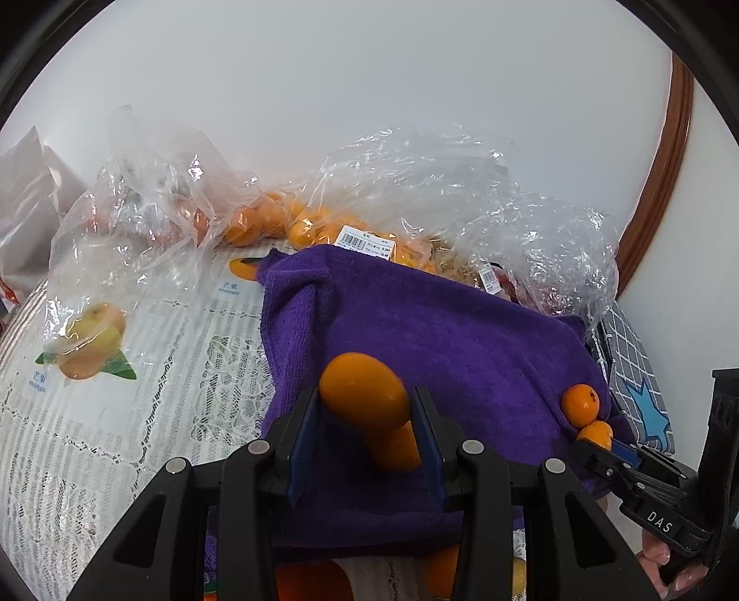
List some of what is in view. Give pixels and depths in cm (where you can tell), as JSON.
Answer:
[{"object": "small oval orange fruit", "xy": [362, 397], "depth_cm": 10.8}, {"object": "tabletop", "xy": [93, 444]}]

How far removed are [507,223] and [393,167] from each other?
17.0cm

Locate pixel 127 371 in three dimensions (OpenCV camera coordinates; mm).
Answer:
(-143, 31, 124)

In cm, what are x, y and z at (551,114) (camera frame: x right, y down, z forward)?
(30.5, -33.5, 29.4)

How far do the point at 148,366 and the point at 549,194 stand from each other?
584 millimetres

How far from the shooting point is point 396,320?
245 millimetres

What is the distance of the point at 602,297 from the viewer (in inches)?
12.03

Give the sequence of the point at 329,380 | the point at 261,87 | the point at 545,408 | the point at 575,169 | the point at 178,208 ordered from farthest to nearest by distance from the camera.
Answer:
the point at 575,169 → the point at 261,87 → the point at 545,408 → the point at 178,208 → the point at 329,380

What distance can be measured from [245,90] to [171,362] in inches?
12.76

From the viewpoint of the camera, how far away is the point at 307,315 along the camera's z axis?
0.537 feet

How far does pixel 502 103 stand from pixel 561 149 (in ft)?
0.48

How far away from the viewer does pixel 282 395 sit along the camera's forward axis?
12.1cm

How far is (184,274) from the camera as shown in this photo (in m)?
0.19

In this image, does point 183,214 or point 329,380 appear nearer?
point 329,380

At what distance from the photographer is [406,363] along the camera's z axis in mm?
208

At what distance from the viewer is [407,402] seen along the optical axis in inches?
4.46

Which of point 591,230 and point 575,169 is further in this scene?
point 575,169

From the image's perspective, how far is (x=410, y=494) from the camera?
0.427 feet
